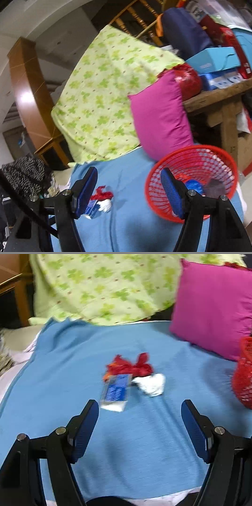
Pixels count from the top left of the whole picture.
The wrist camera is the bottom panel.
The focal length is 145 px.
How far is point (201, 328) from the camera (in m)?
0.503
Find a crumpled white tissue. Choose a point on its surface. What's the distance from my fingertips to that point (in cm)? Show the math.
Where the fingertips would meet: at (138, 402), depth: about 13.1 cm
Crumpled white tissue: at (151, 384), depth: about 34.2 cm
Ahead = object depth - fingertip depth = 34.2 - 13.1 = 21.1 cm
Right of the fingertips: about 2.9 cm
Down from the fingertips: about 1.2 cm
Straight-line distance = sqrt(ahead^2 + right^2 + down^2) = sqrt(21.1^2 + 2.9^2 + 1.2^2) = 21.3 cm
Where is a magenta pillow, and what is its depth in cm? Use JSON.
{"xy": [216, 308], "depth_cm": 43.0}
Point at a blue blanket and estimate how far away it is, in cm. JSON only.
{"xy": [83, 372], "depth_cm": 45.0}
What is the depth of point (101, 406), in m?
0.330
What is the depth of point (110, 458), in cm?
23.5
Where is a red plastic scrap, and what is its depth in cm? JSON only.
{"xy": [129, 365], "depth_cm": 40.0}
